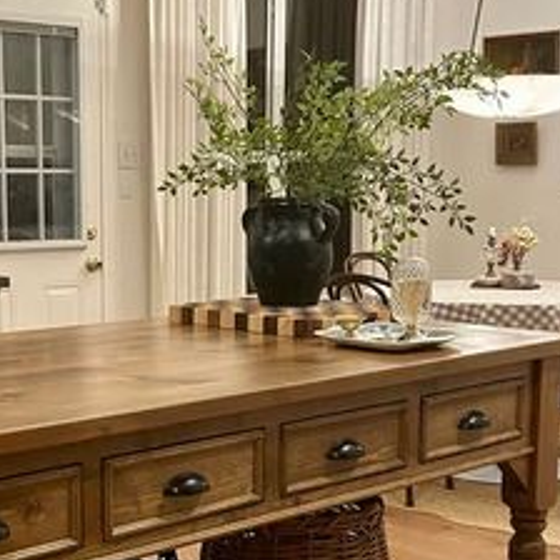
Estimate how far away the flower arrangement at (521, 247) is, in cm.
500.8
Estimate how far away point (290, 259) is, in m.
2.613
